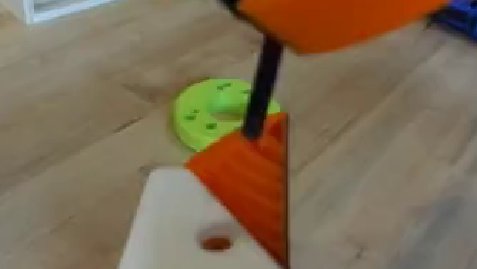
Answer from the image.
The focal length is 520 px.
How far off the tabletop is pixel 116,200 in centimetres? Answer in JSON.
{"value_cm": 0.0}
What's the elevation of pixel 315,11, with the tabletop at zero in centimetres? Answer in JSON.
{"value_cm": 24.6}
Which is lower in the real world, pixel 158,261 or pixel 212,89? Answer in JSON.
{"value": "pixel 212,89"}
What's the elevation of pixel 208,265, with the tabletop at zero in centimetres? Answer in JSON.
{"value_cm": 21.5}
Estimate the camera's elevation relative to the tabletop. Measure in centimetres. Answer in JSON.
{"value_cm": 28.6}
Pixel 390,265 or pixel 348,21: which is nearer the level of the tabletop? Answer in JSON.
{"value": "pixel 390,265"}
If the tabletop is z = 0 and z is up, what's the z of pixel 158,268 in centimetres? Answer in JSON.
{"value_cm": 21.4}
